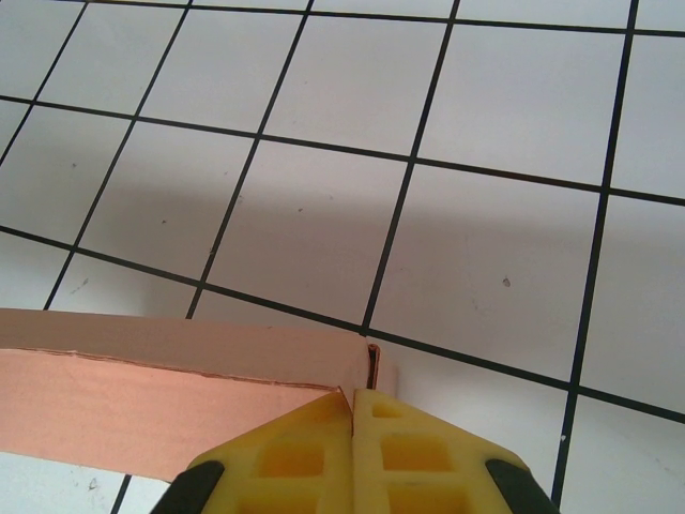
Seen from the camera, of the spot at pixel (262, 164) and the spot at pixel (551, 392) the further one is the spot at pixel (262, 164).
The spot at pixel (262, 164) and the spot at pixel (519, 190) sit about 15.0 centimetres from each other.
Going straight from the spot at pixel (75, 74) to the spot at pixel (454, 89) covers 28.7 centimetres.
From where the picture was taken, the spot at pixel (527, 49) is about 24.6 centimetres away.
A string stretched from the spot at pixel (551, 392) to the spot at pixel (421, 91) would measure 17.9 centimetres.
